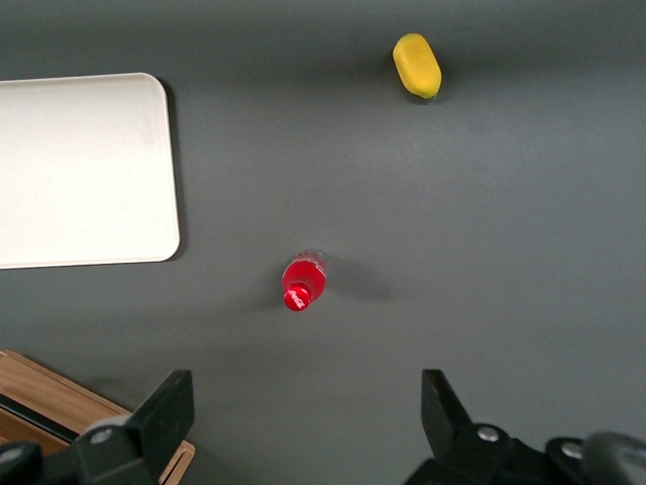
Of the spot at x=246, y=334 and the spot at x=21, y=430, the spot at x=246, y=334 is lower.
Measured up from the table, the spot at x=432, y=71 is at 4.8 cm.
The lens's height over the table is 57.8 cm.
